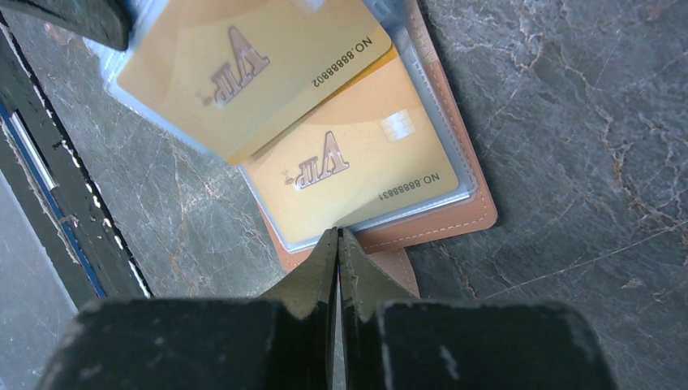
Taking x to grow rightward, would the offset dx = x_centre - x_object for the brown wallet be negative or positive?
negative
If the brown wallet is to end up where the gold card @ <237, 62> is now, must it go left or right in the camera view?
left
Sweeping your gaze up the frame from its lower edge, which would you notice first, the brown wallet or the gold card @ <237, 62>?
the brown wallet
